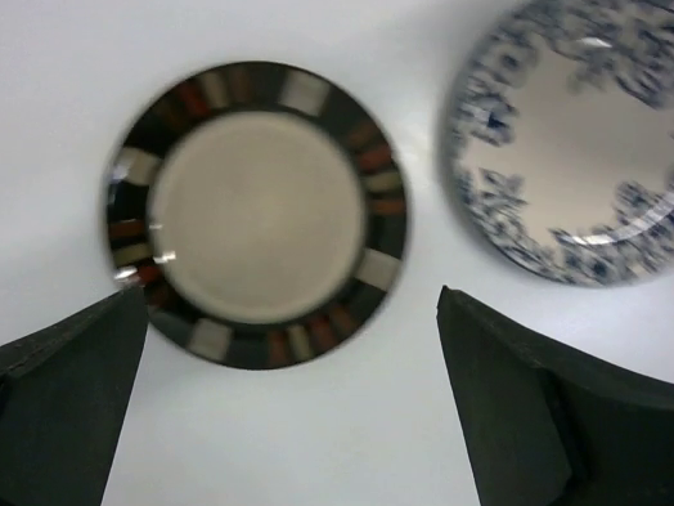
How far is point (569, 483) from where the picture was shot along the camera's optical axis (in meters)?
0.078

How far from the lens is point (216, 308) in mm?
384

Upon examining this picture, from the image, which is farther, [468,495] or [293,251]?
[468,495]

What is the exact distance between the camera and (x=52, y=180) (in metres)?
0.372

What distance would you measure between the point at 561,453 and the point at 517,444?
1.8cm

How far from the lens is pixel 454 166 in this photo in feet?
1.223

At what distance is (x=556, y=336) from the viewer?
40.2cm

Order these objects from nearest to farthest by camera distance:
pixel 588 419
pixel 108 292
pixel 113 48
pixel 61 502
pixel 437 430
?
pixel 588 419 < pixel 61 502 < pixel 113 48 < pixel 108 292 < pixel 437 430

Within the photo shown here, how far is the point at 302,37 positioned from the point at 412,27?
0.262 feet

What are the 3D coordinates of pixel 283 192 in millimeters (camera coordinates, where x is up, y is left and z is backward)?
(46, 40, -377)

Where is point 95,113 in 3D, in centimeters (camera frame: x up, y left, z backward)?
(10.4, 18.1, -36.5)

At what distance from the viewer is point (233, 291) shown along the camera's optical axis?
0.386m

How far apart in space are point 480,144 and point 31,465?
1.131 ft

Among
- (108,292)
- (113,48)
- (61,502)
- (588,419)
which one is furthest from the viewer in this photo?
(108,292)

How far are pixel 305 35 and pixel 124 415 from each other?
308 mm

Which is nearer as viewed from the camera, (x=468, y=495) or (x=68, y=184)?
(x=68, y=184)

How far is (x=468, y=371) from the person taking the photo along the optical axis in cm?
12.5

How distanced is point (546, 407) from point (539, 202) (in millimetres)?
323

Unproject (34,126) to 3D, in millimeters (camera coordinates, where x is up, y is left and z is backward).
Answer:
(95, 229, -365)

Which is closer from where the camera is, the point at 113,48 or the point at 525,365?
the point at 525,365

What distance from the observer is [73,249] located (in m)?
0.381

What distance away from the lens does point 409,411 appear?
0.409 meters

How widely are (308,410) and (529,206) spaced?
9.13 inches
